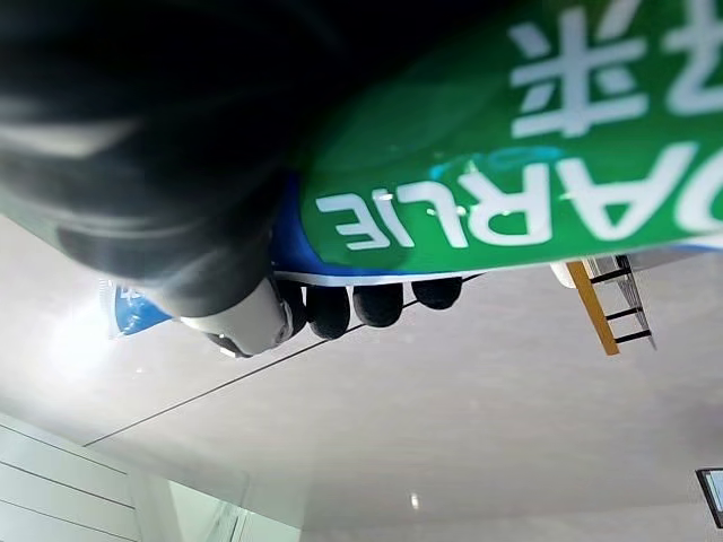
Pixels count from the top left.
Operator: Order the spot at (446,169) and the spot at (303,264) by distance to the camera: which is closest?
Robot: the spot at (446,169)
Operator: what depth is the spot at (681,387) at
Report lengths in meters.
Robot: 0.650 meters
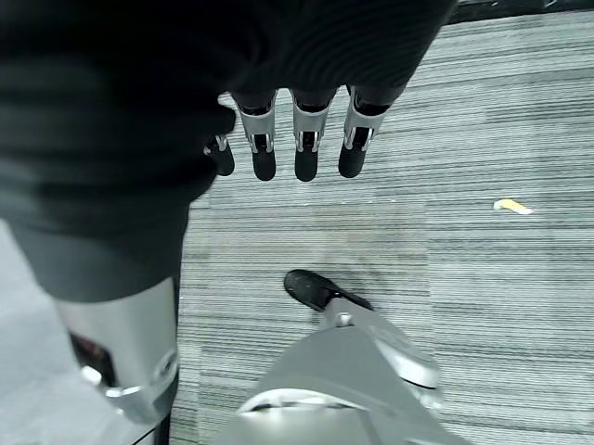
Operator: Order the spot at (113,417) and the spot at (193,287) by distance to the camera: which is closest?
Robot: the spot at (113,417)
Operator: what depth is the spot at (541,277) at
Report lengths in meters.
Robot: 0.551 meters
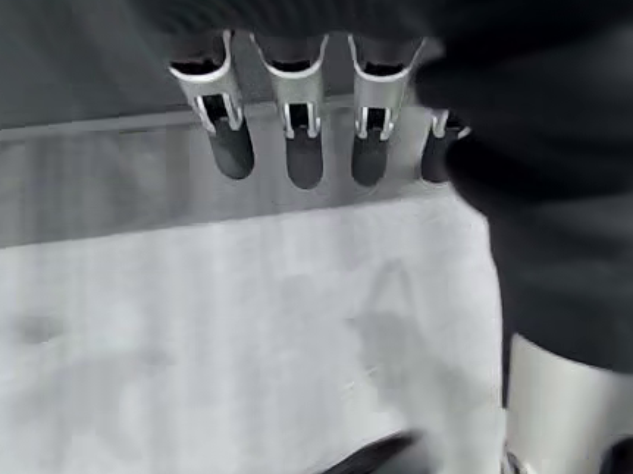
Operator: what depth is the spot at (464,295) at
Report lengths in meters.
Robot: 0.616 meters
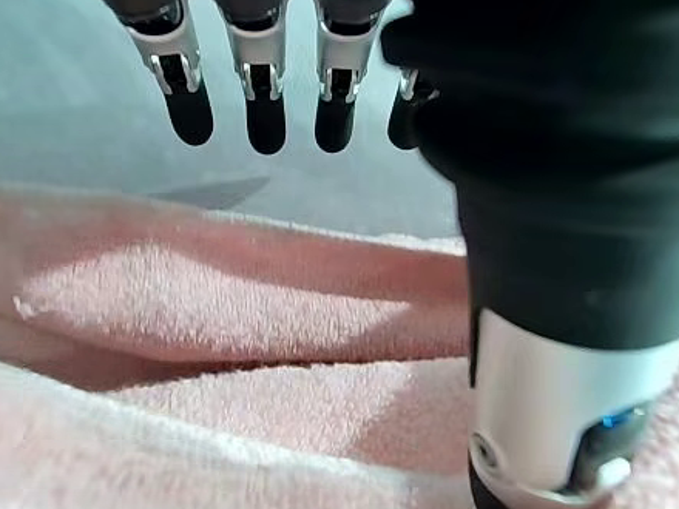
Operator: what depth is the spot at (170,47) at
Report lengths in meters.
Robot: 0.130 meters
